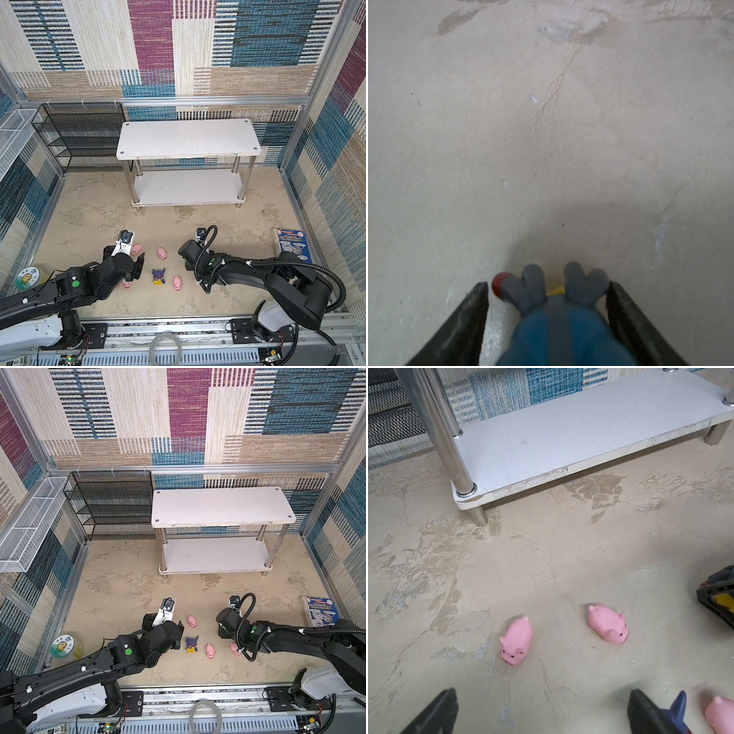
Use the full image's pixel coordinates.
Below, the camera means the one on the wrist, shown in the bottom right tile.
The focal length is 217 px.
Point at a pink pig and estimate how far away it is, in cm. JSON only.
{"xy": [516, 641], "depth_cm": 23.8}
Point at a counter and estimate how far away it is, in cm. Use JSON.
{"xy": [593, 427], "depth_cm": 36.9}
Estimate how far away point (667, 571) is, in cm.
28.9
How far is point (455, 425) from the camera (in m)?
0.389
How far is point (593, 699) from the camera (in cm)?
22.4
